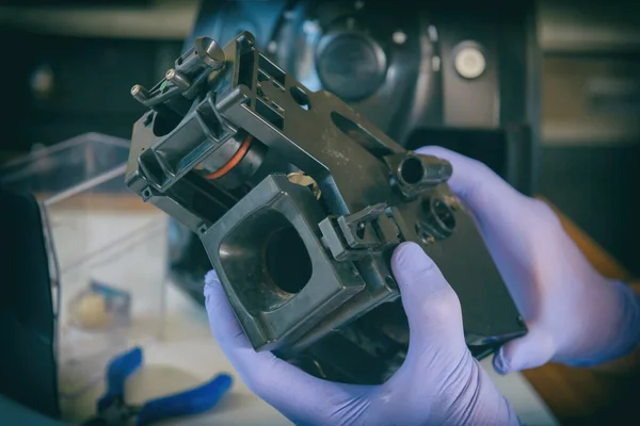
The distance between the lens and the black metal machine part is 46.0 cm.
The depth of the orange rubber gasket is 46.8 cm.
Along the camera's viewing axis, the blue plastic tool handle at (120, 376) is 61.3 cm out.
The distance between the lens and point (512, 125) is 70.5 cm.
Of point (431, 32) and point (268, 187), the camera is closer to point (268, 187).
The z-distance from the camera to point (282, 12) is 70.0 cm.
